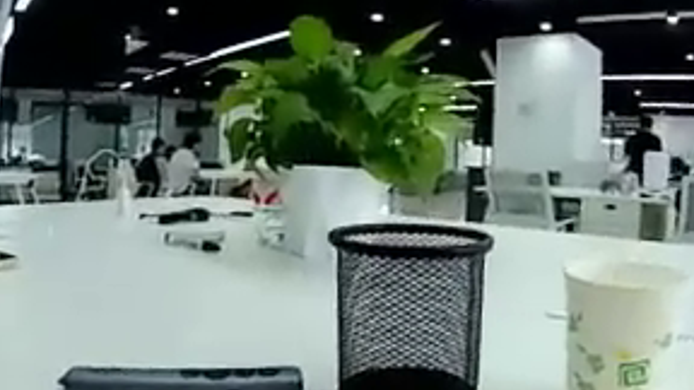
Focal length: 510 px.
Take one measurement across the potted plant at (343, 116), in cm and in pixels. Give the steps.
True size ~ 27.5 cm
Edge pixels: (259, 165), (423, 70)
Size in the image = sqrt((423 - 259)**2 + (165 - 70)**2) = 190 px
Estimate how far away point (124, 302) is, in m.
0.424
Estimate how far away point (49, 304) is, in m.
0.384
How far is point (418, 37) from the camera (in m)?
0.727
